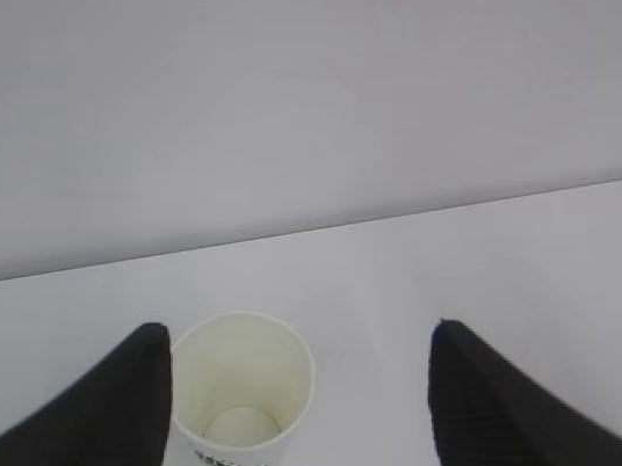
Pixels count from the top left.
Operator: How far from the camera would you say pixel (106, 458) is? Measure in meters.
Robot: 0.080 m
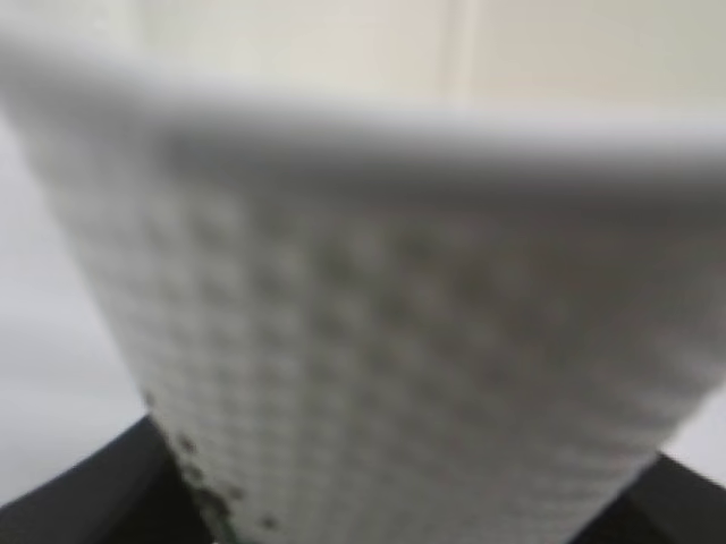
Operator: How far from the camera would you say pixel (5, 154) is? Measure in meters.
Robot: 0.346 m
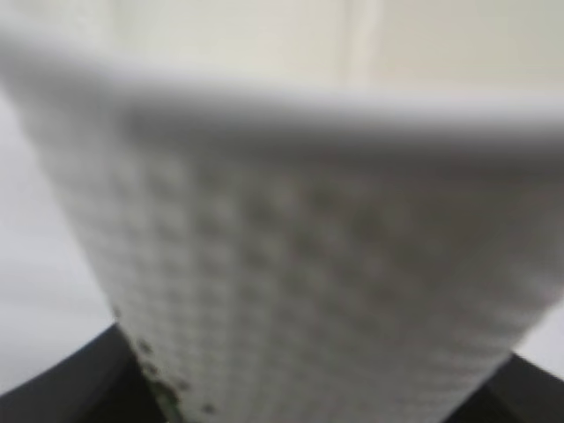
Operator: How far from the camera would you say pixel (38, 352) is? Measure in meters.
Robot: 0.201 m
